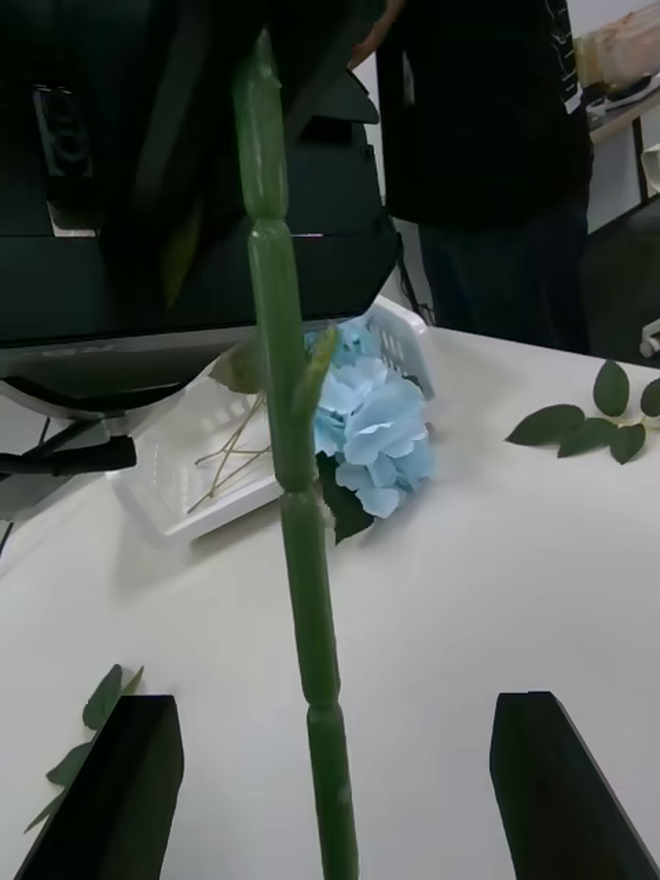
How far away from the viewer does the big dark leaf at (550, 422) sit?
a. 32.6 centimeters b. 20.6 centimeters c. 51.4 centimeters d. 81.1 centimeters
c
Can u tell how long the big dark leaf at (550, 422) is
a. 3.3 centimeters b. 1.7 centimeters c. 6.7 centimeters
c
